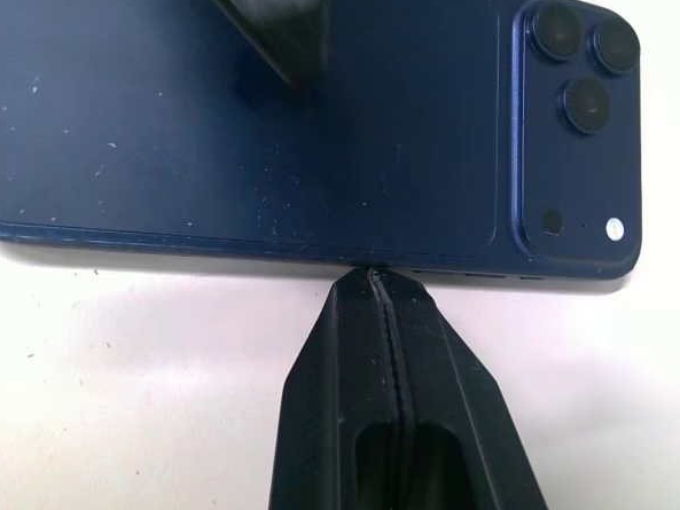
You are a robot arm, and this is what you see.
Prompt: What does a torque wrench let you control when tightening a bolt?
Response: It lets you control how much turning force is applied to the bolt.

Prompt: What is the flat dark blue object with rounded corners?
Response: It is a phone.

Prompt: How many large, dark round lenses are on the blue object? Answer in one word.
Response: Three

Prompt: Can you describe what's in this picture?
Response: A dark blue phone lies face down on a white surface, with a black gripper touching its lower edge.

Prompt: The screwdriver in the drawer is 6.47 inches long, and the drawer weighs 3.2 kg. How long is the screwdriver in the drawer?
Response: 6.47 inches

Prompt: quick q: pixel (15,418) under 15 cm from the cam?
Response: yep

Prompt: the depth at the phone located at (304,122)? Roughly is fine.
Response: 9 cm

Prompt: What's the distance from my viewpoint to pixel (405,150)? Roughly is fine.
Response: 10 cm

